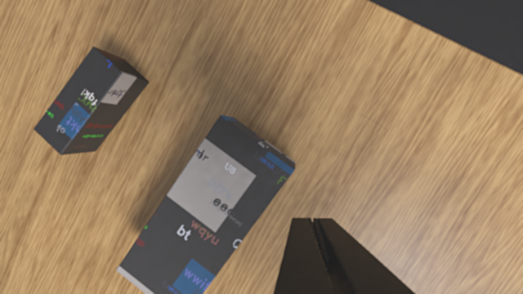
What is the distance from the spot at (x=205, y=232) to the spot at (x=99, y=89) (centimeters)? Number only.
13.5

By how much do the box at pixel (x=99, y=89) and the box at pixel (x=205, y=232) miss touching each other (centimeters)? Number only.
8.1

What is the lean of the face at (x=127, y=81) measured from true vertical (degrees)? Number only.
0

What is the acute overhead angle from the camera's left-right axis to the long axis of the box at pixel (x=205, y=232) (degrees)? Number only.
55

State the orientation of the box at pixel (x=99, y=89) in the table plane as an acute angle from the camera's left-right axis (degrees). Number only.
48

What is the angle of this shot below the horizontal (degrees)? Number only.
82

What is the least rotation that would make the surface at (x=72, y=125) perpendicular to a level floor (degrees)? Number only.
90

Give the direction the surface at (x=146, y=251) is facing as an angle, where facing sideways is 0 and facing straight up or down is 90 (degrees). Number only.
90

